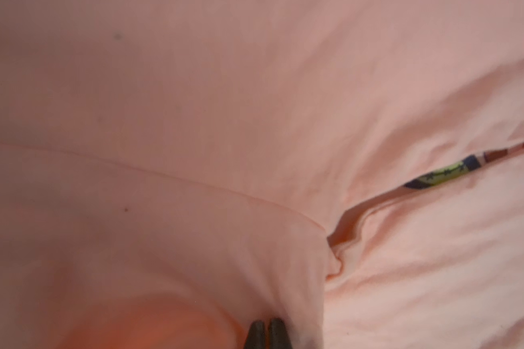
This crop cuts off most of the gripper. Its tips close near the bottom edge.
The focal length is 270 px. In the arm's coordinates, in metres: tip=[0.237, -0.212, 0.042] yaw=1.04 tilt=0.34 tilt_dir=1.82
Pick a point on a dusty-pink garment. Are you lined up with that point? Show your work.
Dusty-pink garment: pixel (151, 115)
Where the gripper would land: (250, 291)
Error right in the image ≈ -0.035 m
Error up in the image ≈ 0.071 m
Image right, in the arm's axes = (cos(yaw), sin(yaw)) = (cos(1.04), sin(1.04)) = (0.506, 0.862)
Image up, in the arm's axes = (-sin(yaw), cos(yaw)) = (-0.862, 0.506)
Move = error right × image right + error up × image up = -0.035 × (0.506, 0.862) + 0.071 × (-0.862, 0.506) = (-0.079, 0.006) m
New position = tip + move = (0.237, -0.212) + (-0.079, 0.006) = (0.158, -0.206) m
Length of the move = √((-0.079)² + 0.006²) = 0.079 m
Lined up (within 0.02 m)? 0.079 ≥ 0.02, so no
